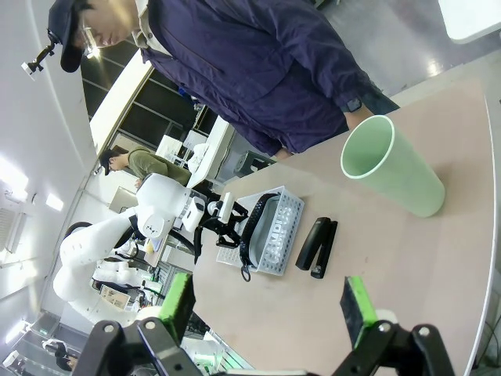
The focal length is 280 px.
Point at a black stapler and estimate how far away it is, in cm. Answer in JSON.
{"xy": [322, 233], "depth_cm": 53.0}
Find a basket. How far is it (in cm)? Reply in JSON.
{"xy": [275, 254], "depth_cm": 63.0}
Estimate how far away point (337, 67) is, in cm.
57.9
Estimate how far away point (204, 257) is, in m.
1.206
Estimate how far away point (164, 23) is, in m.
0.605
